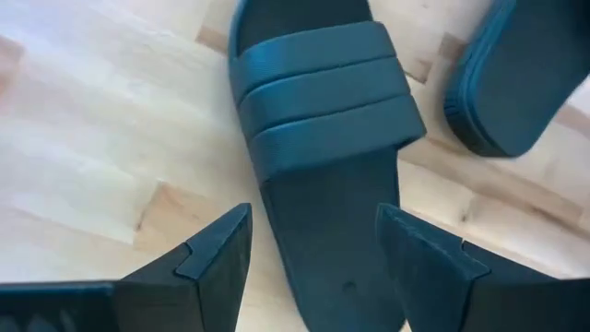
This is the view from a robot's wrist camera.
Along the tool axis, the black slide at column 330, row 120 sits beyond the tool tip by 7 cm.
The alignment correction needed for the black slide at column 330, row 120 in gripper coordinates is 1 cm right and 2 cm up.
